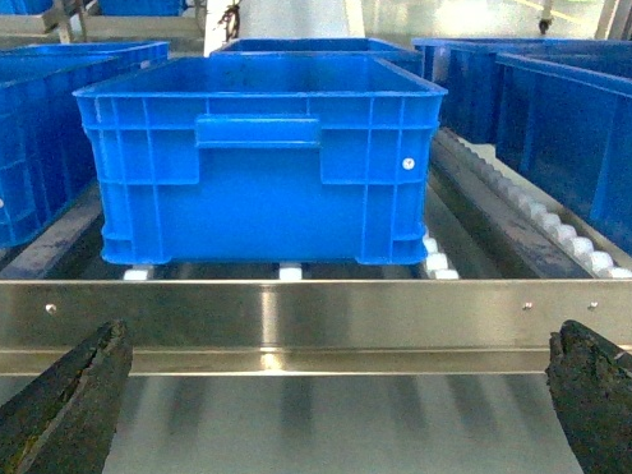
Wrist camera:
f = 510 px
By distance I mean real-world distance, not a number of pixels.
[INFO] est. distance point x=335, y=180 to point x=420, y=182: 7.9 cm.
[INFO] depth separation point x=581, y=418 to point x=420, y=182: 37.8 cm.
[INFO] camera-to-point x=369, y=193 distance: 46.9 cm.
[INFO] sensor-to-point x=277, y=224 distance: 48.0 cm.
